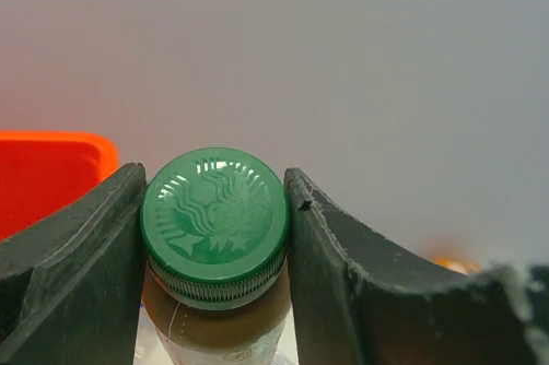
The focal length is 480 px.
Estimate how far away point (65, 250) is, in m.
0.081
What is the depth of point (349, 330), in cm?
6.0
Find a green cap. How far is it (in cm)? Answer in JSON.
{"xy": [212, 208], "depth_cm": 11.9}
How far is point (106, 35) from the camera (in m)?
0.639
